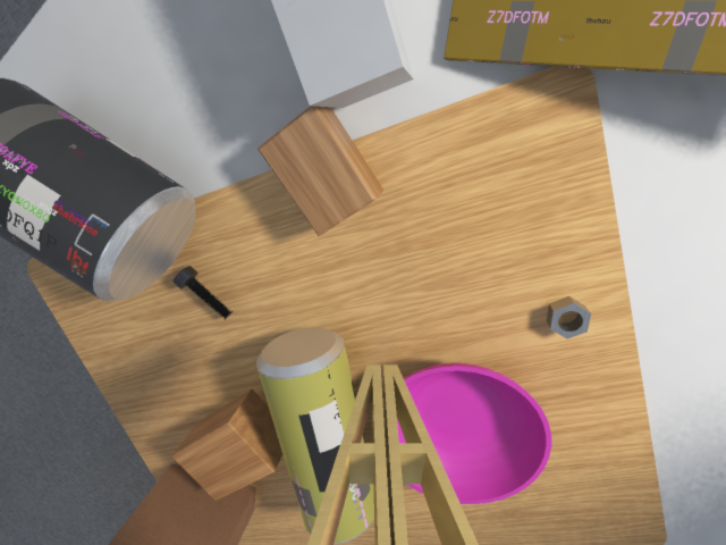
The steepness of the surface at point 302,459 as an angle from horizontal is 8°.
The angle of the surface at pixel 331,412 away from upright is 45°.
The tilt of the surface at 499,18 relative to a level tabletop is 17°.
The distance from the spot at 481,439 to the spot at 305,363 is 5.3 in.
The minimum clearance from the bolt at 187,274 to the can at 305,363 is 1.3 in.
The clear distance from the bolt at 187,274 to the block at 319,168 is 3.6 in.
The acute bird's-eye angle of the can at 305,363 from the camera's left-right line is 80°.
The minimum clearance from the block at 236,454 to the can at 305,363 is 0.4 in.
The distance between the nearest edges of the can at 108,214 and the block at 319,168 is 2.0 in.
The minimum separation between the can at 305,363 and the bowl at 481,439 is 0.4 in.
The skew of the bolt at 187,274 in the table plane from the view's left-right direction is 43°.
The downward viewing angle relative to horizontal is 66°.
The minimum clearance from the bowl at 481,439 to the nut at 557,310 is 1.4 in.
